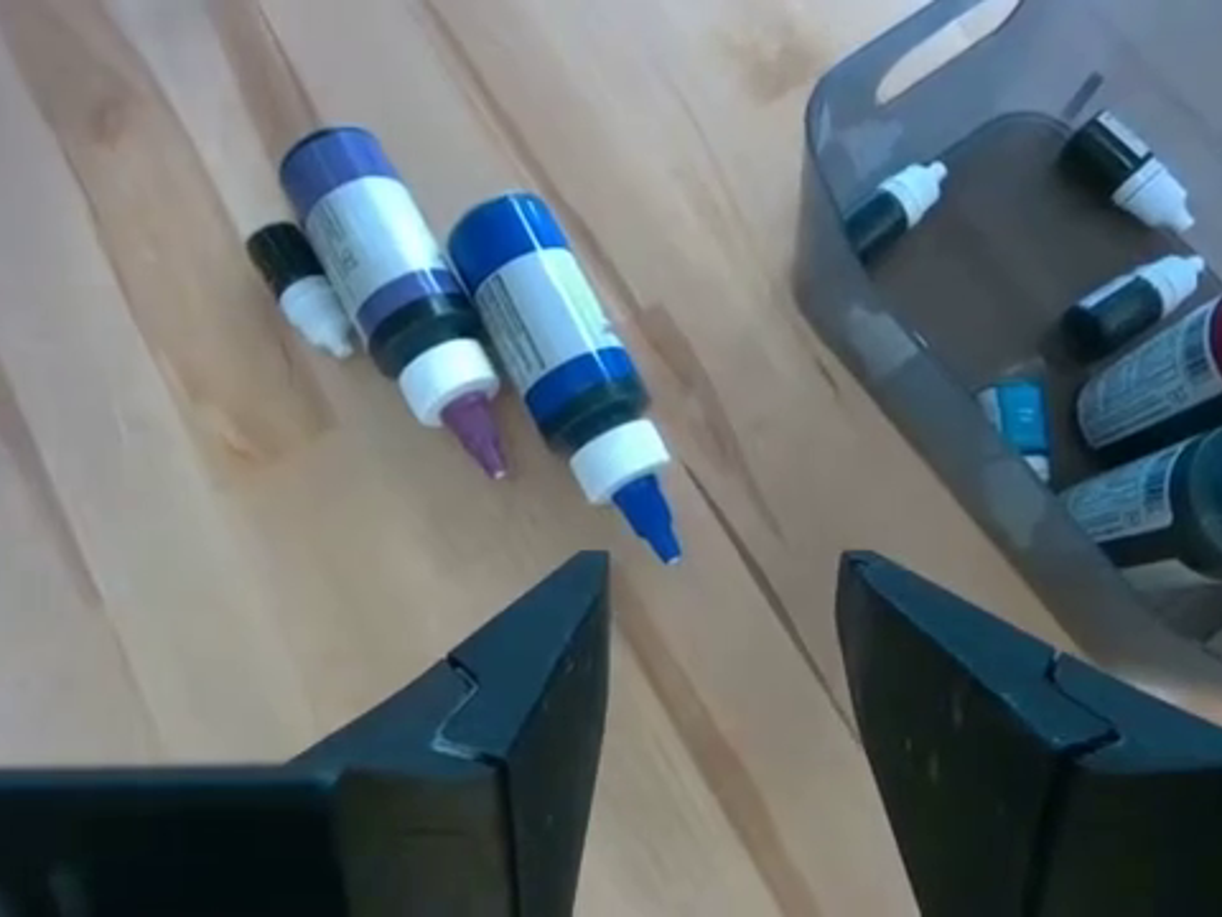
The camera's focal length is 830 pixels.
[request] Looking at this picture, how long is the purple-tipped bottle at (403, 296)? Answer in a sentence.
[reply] It measures roughly 12.2 centimetres.
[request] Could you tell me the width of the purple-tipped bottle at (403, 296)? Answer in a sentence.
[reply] I'd estimate 3.2 centimetres.
